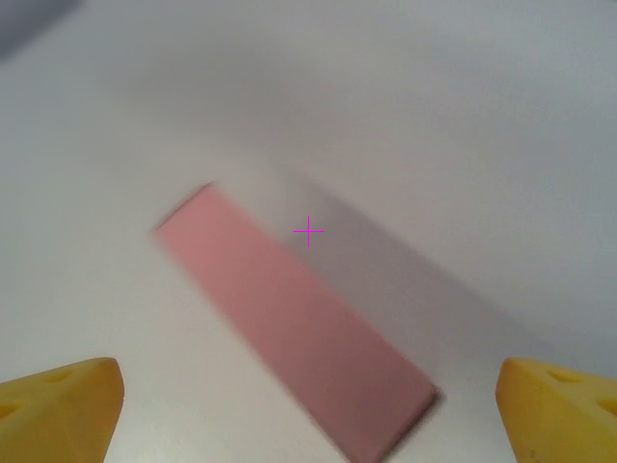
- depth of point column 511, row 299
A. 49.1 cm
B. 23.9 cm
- B.
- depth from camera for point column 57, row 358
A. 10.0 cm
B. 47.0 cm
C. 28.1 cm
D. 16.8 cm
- C.
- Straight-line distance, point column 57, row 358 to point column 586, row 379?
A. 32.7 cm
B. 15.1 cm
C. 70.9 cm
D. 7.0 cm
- A.
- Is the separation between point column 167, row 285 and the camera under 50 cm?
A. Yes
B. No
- A.
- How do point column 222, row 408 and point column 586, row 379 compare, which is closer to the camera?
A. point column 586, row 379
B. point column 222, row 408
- A.
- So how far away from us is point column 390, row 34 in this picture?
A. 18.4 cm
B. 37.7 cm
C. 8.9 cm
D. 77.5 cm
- B.
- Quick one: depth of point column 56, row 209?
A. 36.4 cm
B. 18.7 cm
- A.
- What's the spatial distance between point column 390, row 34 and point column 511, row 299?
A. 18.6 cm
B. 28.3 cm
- B.
